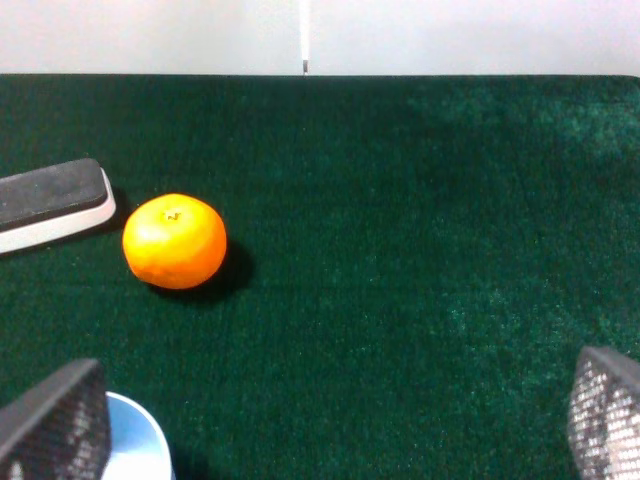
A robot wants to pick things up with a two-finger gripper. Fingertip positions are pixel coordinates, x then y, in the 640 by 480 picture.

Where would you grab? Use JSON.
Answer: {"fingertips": [[117, 263], [235, 234]]}

